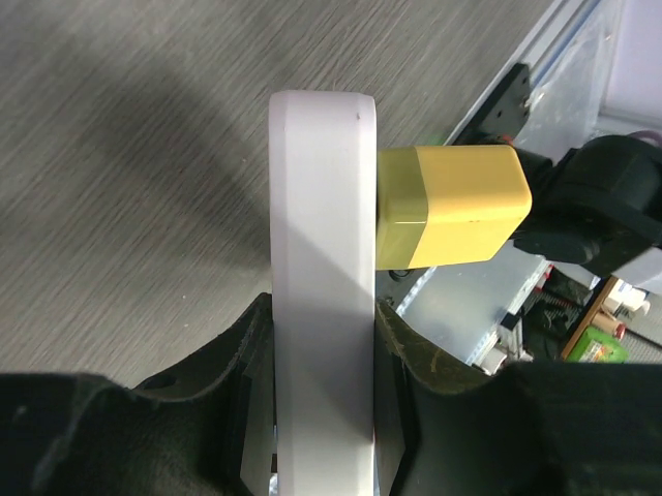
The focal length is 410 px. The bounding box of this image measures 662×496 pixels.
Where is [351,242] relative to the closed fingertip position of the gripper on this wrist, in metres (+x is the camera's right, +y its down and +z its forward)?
(0.009, -0.020, -0.035)

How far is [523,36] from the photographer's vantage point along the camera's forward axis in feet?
1.100

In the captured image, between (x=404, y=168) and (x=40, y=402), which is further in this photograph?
(x=404, y=168)

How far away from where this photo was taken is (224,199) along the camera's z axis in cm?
19.8

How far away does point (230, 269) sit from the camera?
0.221m

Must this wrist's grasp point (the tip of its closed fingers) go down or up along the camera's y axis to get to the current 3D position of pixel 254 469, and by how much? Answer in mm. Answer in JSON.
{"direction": "down", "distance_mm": 33}

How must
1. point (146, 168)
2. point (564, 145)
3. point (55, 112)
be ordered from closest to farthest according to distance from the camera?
point (55, 112) < point (146, 168) < point (564, 145)

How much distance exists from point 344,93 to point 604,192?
21.6 centimetres

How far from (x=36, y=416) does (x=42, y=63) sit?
0.448 feet

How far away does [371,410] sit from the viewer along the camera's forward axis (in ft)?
0.402

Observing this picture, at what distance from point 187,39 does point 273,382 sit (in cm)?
12.9

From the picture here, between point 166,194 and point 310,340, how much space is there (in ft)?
0.332

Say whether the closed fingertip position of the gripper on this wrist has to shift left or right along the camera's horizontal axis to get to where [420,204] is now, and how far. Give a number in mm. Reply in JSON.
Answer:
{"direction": "right", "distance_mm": 29}

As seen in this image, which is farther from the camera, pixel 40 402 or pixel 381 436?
pixel 381 436

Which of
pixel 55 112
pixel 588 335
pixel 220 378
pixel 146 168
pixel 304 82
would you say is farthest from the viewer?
pixel 588 335

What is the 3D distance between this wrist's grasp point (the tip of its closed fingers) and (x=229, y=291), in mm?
97

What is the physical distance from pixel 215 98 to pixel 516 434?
0.559ft

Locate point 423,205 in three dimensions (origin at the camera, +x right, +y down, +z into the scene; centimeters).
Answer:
(2.6, -1.3, 11.7)

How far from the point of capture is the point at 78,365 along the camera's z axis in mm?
182

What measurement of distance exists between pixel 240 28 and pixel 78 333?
0.482 feet

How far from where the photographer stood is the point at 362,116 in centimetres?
11.2

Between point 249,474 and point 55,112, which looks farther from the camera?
point 55,112

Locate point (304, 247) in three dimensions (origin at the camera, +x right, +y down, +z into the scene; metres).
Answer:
(-0.008, -0.001, 0.114)

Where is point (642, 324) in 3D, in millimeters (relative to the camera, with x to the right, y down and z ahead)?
(2153, 518, 2782)

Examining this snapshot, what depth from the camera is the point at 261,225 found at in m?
0.223

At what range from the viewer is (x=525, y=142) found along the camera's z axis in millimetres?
431

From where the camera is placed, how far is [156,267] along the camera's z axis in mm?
188
